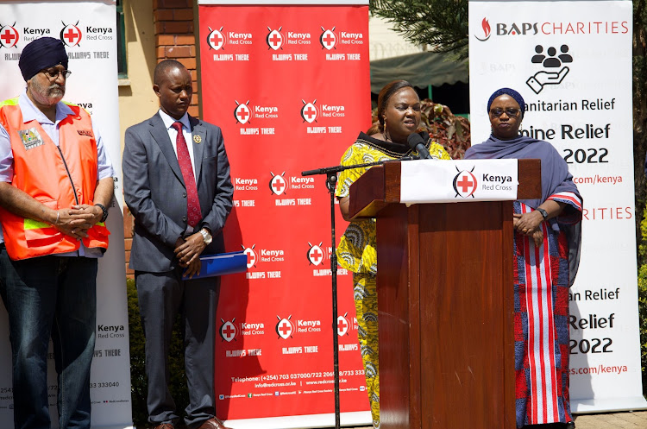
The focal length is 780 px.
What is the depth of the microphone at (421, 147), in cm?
323.0
